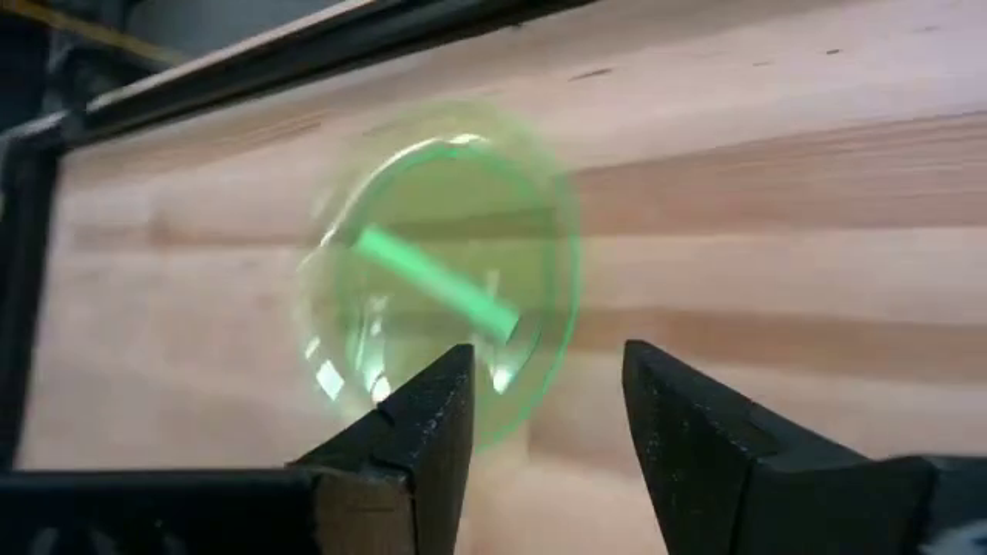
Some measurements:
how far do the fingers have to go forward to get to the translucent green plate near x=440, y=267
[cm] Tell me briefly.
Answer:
About 12.0 cm, forward only.
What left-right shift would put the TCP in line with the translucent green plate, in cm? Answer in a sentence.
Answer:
It comes to 4.0 cm left.
